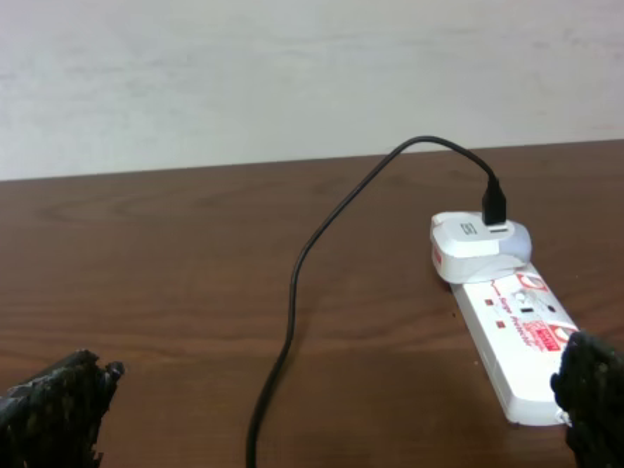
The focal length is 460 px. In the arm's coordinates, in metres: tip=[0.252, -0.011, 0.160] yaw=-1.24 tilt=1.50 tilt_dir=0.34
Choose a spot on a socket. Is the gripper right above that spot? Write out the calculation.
Socket: pixel (510, 340)
Going straight down, the gripper lands: below the image
Error right in the image ≈ 0.113 m
Error up in the image ≈ 0.155 m
Image right, in the arm's axes = (cos(yaw), sin(yaw)) = (cos(-1.24), sin(-1.24)) = (0.325, -0.946)
Image up, in the arm's axes = (-sin(yaw), cos(yaw)) = (0.946, 0.325)
Move = error right * image right + error up * image up = 0.113 * (0.325, -0.946) + 0.155 * (0.946, 0.325) = (0.183, -0.057) m
Goal = tip + move = (0.252, -0.011) + (0.183, -0.057) = (0.435, -0.068) m
Distance to move = sqrt(0.183^2 + (-0.057)^2) = 0.192 m
Lined up (within 0.02 m)? 0.192 >= 0.02, so no
